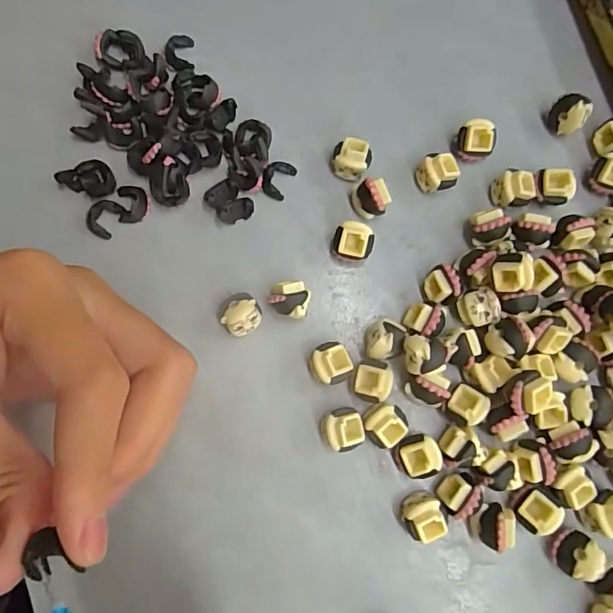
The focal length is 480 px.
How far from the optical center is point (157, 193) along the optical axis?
0.199m

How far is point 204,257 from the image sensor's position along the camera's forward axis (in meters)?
0.204

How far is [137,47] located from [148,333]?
14.1 centimetres

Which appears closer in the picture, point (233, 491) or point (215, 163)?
point (233, 491)

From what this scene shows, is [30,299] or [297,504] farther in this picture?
[297,504]

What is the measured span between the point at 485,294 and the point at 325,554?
0.388 ft

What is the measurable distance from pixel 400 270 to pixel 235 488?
0.111 metres

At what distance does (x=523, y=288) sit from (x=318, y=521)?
0.120 m

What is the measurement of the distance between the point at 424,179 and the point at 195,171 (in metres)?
0.098

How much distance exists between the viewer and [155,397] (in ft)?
0.457

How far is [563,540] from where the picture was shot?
0.182m

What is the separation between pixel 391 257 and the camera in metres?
0.206

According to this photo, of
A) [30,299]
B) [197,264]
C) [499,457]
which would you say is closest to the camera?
[30,299]

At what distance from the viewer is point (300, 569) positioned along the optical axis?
18.2cm

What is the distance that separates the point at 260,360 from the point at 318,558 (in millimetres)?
79

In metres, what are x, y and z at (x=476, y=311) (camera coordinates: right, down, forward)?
(0.067, 0.002, 0.190)

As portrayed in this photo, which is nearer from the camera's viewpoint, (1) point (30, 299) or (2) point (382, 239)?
(1) point (30, 299)

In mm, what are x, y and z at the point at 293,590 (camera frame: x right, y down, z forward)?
(-5, 107, 180)

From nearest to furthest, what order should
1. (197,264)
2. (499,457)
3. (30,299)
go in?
(30,299)
(499,457)
(197,264)

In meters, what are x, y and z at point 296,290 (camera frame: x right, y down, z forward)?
(-0.004, -0.006, 0.188)

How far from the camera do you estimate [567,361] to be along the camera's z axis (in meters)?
0.188

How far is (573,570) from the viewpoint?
0.176m

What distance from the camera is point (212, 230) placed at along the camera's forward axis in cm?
20.6
